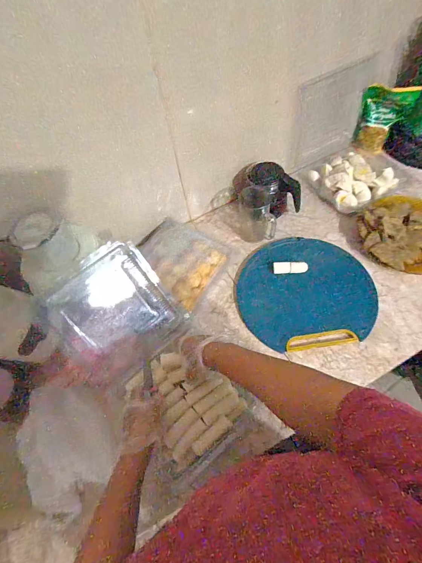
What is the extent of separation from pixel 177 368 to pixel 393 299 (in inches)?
20.07

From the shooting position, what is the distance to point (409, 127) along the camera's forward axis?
902 millimetres

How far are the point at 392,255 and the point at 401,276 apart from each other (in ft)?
0.179

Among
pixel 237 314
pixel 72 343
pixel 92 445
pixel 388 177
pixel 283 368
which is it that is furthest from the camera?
pixel 388 177

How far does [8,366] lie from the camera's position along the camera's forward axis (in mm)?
598

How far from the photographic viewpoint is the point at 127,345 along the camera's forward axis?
0.628 metres

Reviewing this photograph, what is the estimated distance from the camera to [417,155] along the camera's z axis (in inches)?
36.50

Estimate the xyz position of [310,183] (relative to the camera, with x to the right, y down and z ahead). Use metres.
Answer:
(0.296, -0.292, 0.901)

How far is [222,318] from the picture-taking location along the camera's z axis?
71.1 centimetres

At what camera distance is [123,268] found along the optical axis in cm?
62.0

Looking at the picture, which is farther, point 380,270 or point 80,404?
point 380,270

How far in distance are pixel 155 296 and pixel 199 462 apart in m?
0.321

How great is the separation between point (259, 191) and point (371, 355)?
0.475m

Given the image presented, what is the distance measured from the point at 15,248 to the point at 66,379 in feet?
0.925

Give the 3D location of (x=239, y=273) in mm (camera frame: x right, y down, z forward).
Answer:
(72, -21, 757)

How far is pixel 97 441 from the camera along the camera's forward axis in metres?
0.582

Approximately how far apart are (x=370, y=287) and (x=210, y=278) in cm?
36.2

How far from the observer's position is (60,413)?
593mm

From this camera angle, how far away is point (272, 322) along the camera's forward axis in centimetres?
69.4

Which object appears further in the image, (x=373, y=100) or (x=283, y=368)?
(x=373, y=100)

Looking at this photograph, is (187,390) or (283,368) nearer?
(283,368)

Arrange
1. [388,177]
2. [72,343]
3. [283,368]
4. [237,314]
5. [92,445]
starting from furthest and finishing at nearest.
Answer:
[388,177], [237,314], [72,343], [92,445], [283,368]

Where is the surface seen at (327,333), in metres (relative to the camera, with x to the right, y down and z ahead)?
(0.253, 0.113, 0.658)
